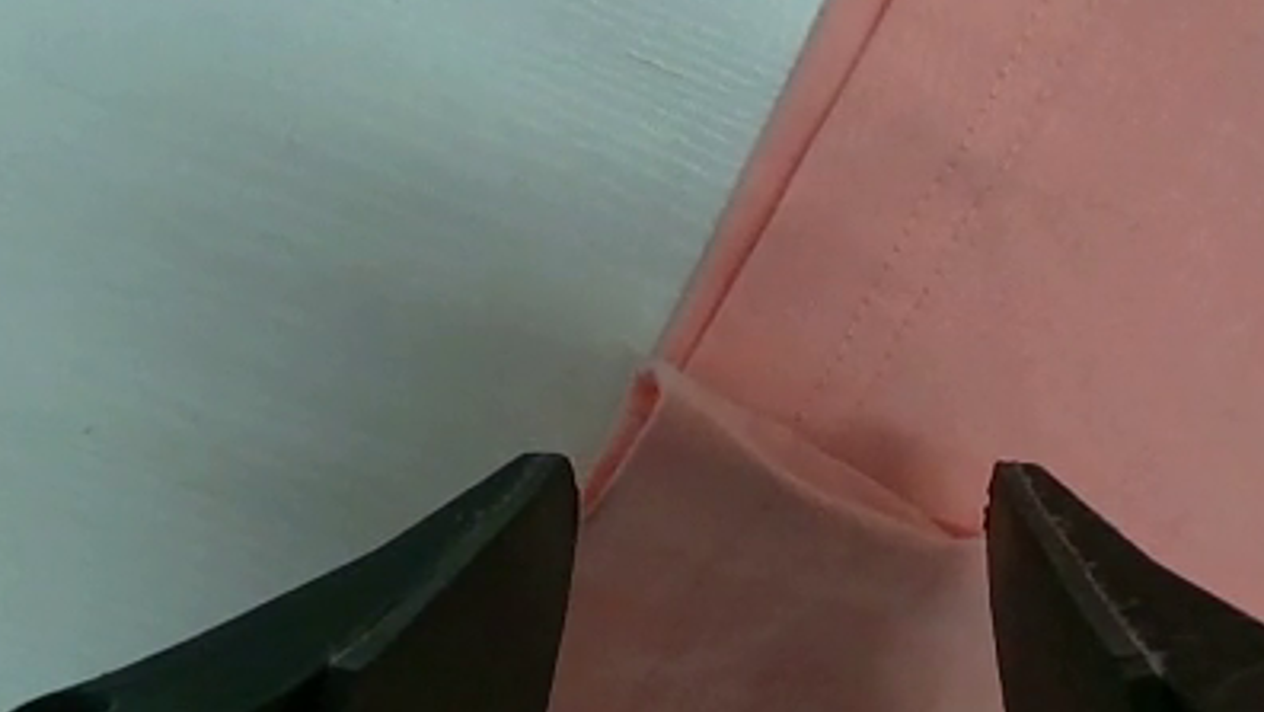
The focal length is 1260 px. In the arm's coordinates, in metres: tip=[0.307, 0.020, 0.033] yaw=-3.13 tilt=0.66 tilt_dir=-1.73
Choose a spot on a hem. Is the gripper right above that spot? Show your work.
Hem: pixel (783, 509)
Where the gripper would land: (758, 432)
Gap right in the picture ≈ 0.004 m
Gap up in the picture ≈ -0.011 m
Picture right, in the arm's axes = (cos(yaw), sin(yaw)) = (cos(-3.13), sin(-3.13)) = (-1.000, -0.012)
Picture up, in the arm's axes = (-sin(yaw), cos(yaw)) = (0.012, -1.000)
Move = gap right · picture right + gap up · picture up = 0.004 · (-1.000, -0.012) + (-0.011) · (0.012, -1.000) = (-0.004, 0.011) m
Goal = tip + move = (0.307, 0.020) + (-0.004, 0.011) = (0.303, 0.031) m
Distance to move = √((-0.004)² + 0.011²) = 0.012 m
Lined up (within 0.02 m)? 0.012 < 0.02, so yes
